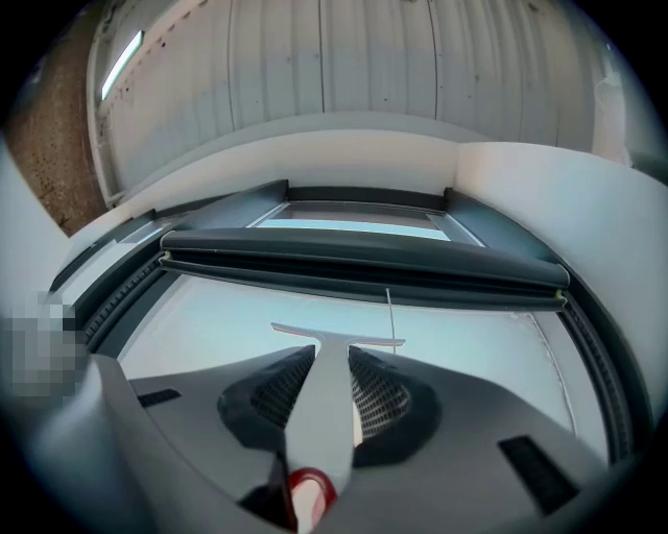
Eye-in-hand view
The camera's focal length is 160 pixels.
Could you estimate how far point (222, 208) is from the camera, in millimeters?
I'd estimate 425 millimeters.

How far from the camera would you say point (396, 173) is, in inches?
Roughly 27 inches.

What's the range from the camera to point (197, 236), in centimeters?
22 centimeters or so.

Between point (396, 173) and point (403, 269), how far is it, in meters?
Roughly 0.75 meters.

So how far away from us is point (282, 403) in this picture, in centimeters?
Its depth is about 7 centimeters.

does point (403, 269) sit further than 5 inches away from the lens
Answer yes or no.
Yes.

